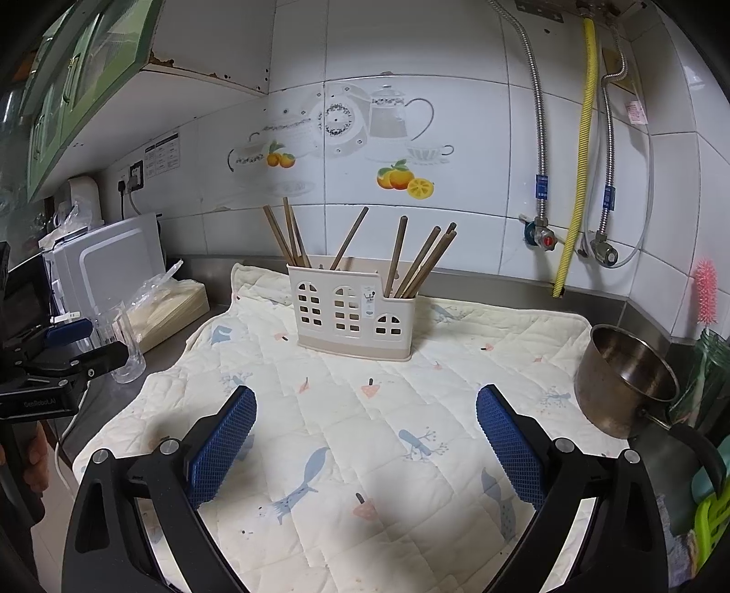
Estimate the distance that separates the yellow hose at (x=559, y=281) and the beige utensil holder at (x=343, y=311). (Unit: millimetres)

391 millimetres

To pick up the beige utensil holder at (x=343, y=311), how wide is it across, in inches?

7.4 inches

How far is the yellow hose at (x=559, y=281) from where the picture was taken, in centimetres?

42.3 centimetres

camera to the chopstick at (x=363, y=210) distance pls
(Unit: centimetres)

46.8 centimetres

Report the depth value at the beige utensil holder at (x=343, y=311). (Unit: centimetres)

41.2 centimetres

